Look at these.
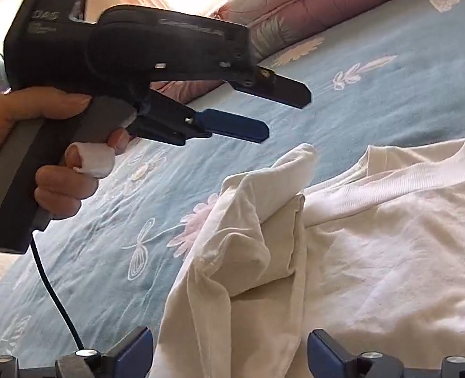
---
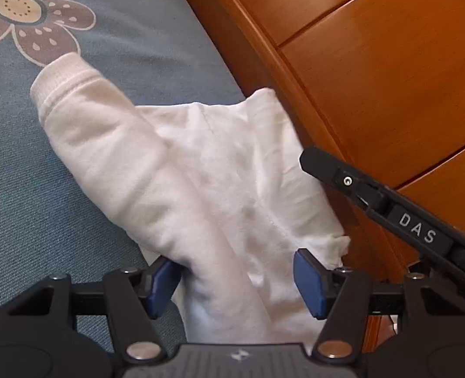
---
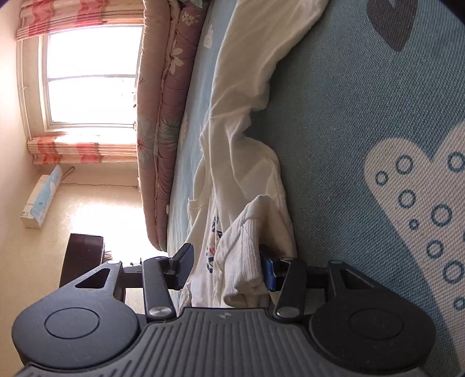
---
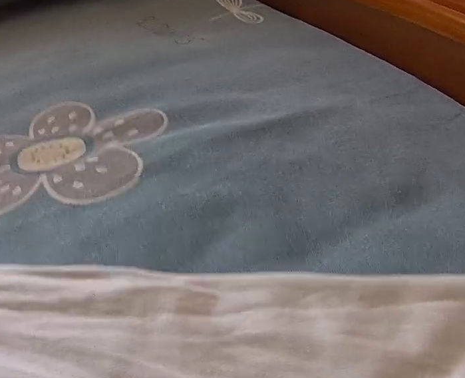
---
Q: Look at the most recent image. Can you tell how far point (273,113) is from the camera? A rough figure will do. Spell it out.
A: Thirty-four centimetres
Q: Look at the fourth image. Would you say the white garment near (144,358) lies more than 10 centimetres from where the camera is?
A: Yes
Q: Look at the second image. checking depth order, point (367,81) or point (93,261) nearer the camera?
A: Point (93,261)
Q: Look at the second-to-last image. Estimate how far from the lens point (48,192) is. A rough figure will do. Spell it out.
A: Two hundred three centimetres
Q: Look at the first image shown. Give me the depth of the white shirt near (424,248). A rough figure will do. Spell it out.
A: Twenty centimetres
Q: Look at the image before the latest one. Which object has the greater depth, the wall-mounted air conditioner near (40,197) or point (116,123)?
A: Point (116,123)
